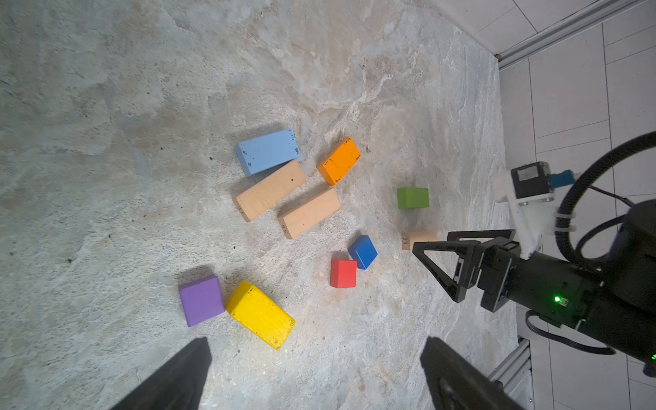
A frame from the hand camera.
Suppose a check flags an error unless the yellow rectangular wooden brick at column 251, row 308 sits right of the gripper from the camera's view. Would the check pass? Format: JSON

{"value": "no"}

Suppose both were swapped for identical balls at the same spots. Which ball would appear tinier, the blue wooden cube at column 363, row 252 or the purple wooden cube at column 201, row 298? Format: JSON

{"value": "the blue wooden cube"}

If this photo were flipped horizontally, left to right, would the red wooden cube at column 342, row 268 be on the right or left side of the purple wooden cube at column 201, row 298? Format: JSON

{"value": "left"}

If the blue wooden cube at column 363, row 252 and the purple wooden cube at column 201, row 298 traded places, would the purple wooden cube at column 201, row 298 then be on the right or left of the blue wooden cube at column 363, row 252 in the photo? Format: JSON

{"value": "right"}

If the yellow rectangular wooden brick at column 251, row 308 is the target, is a leftward correction in the camera view the wrong move? Format: JSON

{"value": "no"}

